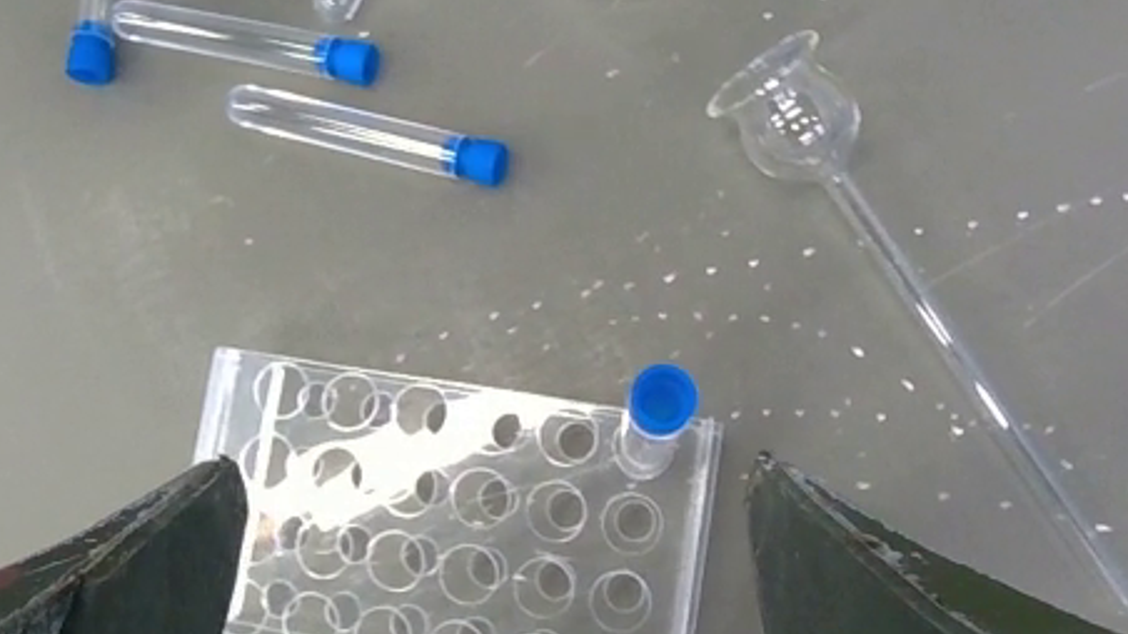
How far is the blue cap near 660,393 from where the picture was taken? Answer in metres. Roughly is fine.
The camera is 0.19 metres from the blue cap near 660,393.
